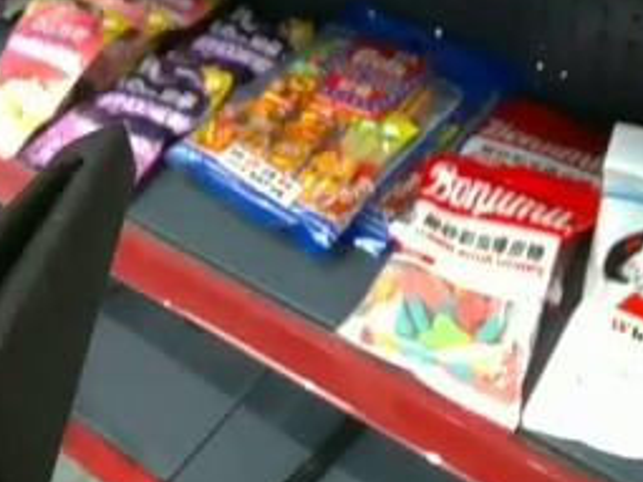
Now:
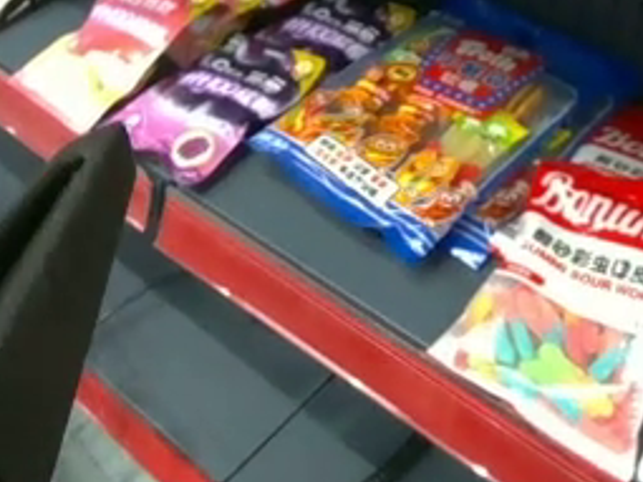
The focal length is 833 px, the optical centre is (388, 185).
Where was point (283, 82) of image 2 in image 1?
[195, 98]
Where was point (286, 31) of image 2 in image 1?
[195, 50]
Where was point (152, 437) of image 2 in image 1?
[98, 444]
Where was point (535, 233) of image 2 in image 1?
[426, 219]
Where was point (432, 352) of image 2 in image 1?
[341, 332]
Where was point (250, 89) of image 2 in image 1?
[164, 107]
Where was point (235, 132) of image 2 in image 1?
[152, 148]
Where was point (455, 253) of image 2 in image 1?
[358, 243]
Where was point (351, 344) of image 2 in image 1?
[270, 332]
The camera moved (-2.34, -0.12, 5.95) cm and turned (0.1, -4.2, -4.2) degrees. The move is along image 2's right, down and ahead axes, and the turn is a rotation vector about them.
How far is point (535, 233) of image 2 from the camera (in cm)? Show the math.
In image 1: (426, 219)
Lens distortion: small
Without the rotation = (426, 219) rotated by (-0.1, 4.2, 4.2) degrees = (485, 226)
Shift in x = 485 - 535 = -50 px
Pixels from centre = 485 - 388 = 97 px
Depth = (focal length · move right - pixels from centre · move ahead) / shift = (833 · (-2.34) - 97 · 5.95) / (-50) = (-1949.22 - 577.15) / (-50) = -2526.37 / (-50) = 50.5 cm
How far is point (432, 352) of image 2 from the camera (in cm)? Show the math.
In image 1: (341, 332)
Lens distortion: small
Without the rotation = (341, 332) rotated by (-0.1, 4.2, 4.2) degrees = (391, 332)
Shift in x = 391 - 432 = -41 px
Pixels from centre = 391 - 388 = 3 px
Depth = (focal length · move right - pixels from centre · move ahead) / shift = (833 · (-2.34) - 3 · 5.95) / (-41) = (-1949.22 - 17.85) / (-41) = -1967.07 / (-41) = 48.0 cm
